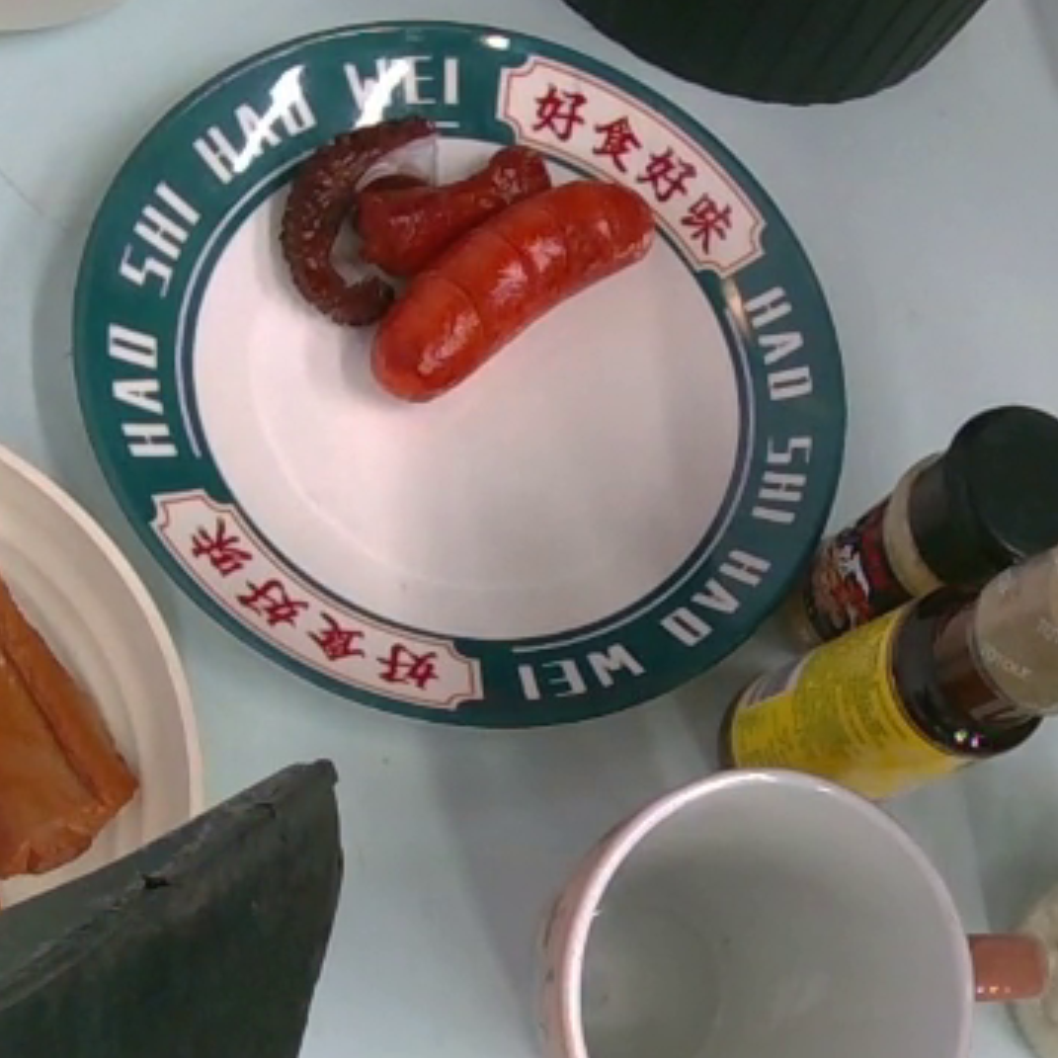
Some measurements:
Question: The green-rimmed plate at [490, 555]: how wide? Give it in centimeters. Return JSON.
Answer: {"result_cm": 19.8}

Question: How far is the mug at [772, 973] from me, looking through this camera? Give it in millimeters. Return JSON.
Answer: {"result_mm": 298}

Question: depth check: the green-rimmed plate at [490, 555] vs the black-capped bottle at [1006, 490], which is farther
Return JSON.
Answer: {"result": "green-rimmed plate"}

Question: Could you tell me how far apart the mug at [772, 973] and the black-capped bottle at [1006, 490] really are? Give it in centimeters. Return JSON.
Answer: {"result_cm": 12.3}

